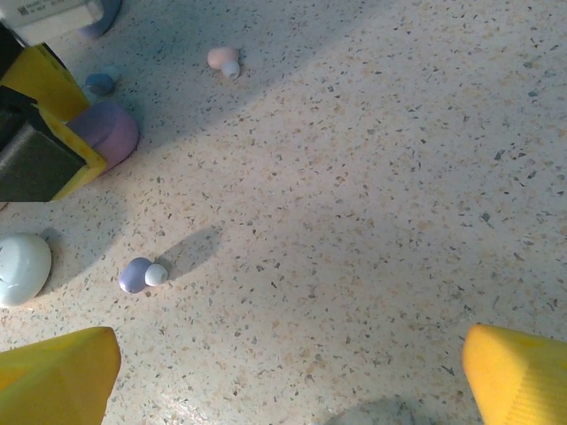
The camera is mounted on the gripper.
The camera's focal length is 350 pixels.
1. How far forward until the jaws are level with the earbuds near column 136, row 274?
0.090 metres
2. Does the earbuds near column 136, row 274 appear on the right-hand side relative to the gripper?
nope
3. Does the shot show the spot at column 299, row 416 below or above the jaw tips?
below
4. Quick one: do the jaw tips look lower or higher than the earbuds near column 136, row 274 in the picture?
lower
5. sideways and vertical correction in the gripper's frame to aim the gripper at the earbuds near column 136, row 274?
left: 0.084 metres, down: 0.043 metres
